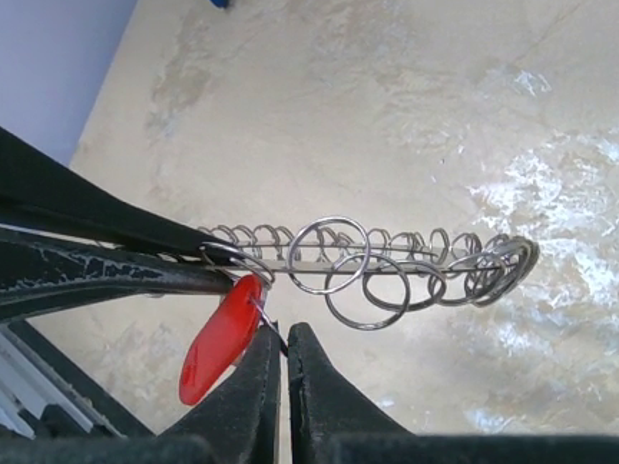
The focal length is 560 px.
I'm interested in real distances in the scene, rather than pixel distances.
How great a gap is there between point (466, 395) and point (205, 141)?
1.094ft

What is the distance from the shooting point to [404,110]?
0.415 meters

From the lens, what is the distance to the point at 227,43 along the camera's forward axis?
55.5cm

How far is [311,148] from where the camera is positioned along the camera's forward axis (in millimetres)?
455

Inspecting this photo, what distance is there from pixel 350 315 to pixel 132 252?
260 mm

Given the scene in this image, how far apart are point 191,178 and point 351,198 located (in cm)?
18.1

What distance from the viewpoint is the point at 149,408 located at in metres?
0.475

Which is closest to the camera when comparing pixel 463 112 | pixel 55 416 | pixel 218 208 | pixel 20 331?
pixel 463 112

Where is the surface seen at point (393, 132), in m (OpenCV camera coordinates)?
(0.060, -0.071, 0.415)

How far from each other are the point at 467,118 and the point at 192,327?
273 mm

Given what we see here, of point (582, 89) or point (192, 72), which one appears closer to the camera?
point (582, 89)

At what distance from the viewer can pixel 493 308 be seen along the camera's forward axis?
33.6 cm

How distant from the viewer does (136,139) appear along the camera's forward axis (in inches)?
23.57

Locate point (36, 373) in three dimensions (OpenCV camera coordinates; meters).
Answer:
(-0.291, 0.150, 0.580)

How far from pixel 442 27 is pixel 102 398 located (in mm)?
431

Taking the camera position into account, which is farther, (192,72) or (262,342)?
(192,72)

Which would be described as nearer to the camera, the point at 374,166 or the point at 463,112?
the point at 463,112

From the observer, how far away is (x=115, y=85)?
654 mm

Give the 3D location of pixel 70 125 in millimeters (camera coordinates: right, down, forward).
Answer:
(-285, -127, 675)

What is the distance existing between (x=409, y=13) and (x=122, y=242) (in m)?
0.363

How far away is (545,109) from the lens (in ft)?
1.166

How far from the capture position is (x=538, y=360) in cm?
31.3

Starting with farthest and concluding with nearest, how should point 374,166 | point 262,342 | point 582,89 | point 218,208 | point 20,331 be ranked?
1. point 20,331
2. point 218,208
3. point 374,166
4. point 582,89
5. point 262,342
